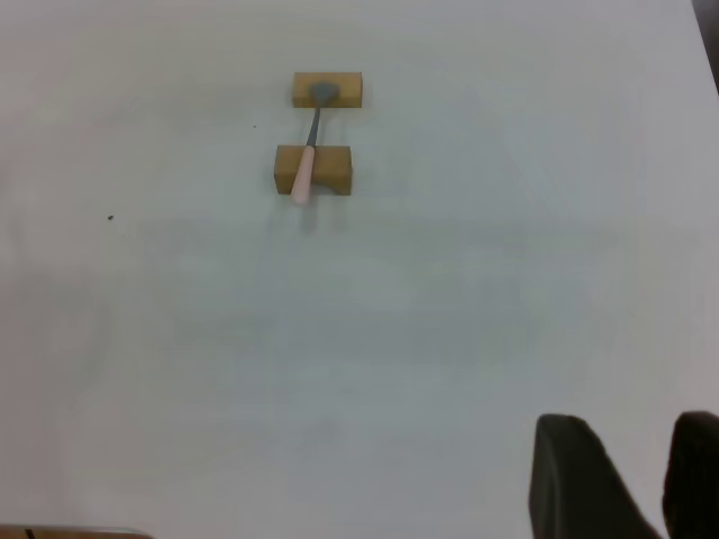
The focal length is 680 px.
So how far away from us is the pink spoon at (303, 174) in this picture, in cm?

about 54.7 cm

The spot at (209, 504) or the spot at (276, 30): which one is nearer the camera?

the spot at (209, 504)

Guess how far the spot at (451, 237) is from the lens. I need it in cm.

about 55.4 cm

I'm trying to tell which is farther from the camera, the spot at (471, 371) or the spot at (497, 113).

the spot at (497, 113)

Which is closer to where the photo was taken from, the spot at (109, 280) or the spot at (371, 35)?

the spot at (109, 280)

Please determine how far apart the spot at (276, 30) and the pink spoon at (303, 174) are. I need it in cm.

about 20.4 cm

